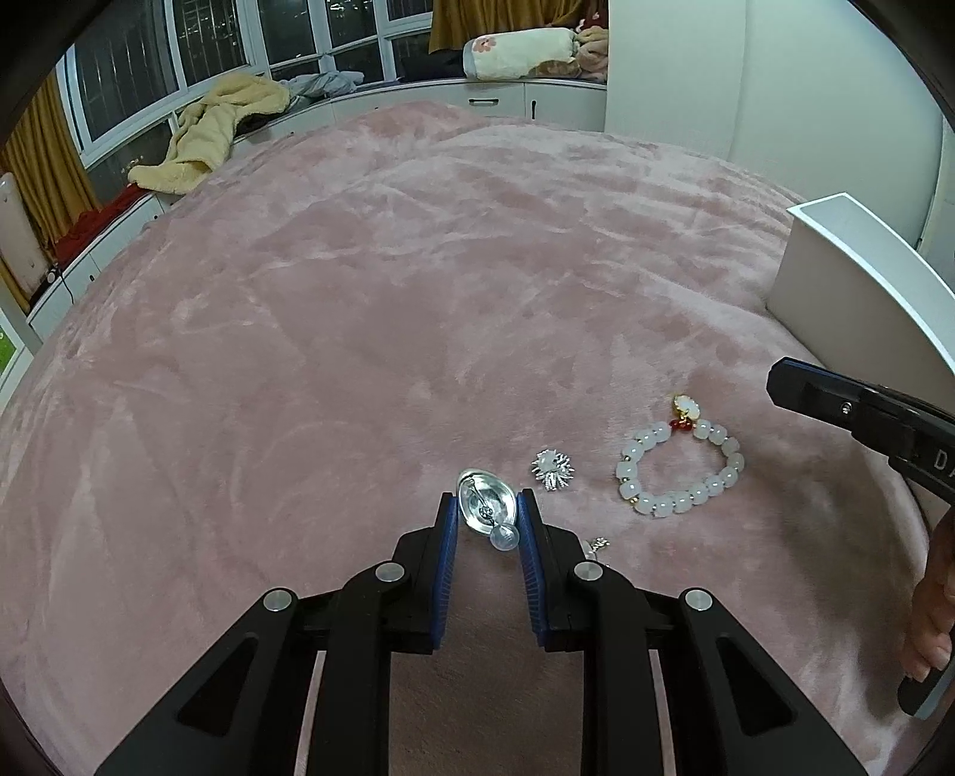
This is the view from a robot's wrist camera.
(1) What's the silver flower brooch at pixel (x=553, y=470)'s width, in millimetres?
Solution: The silver flower brooch at pixel (x=553, y=470) has a width of 19 mm.
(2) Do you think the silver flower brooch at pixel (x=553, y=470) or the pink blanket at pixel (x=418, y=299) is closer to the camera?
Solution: Between the silver flower brooch at pixel (x=553, y=470) and the pink blanket at pixel (x=418, y=299), the one more in the foreground is the silver flower brooch.
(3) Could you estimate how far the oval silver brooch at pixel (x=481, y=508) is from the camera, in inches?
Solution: The distance between the lens and the oval silver brooch at pixel (x=481, y=508) is 4.6 in.
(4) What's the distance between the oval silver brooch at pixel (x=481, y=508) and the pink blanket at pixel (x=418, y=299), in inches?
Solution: Going straight from the oval silver brooch at pixel (x=481, y=508) to the pink blanket at pixel (x=418, y=299) covers 6.0 in.
